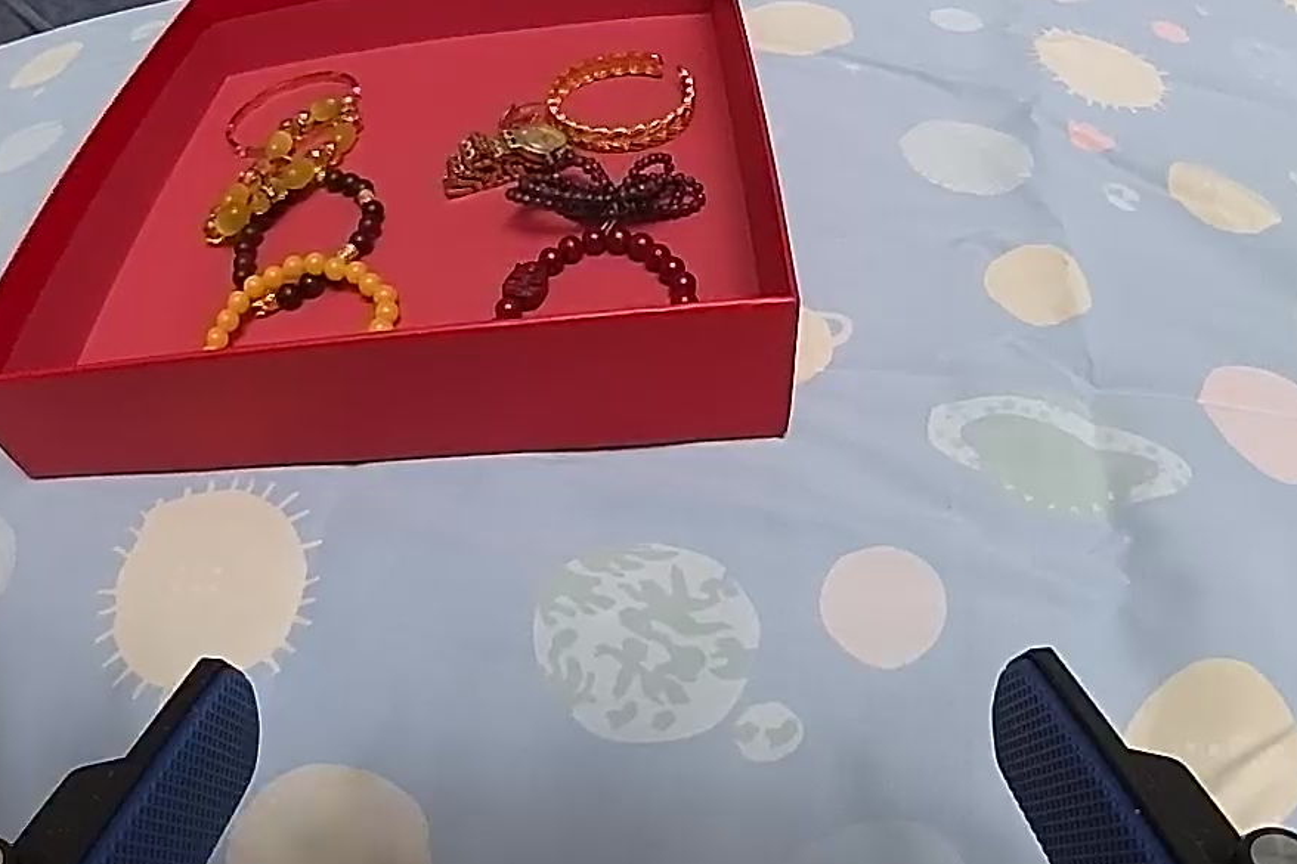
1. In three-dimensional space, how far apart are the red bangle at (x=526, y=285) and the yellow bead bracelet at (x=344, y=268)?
6.2 cm.
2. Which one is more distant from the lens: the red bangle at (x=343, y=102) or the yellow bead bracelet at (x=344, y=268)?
The red bangle.
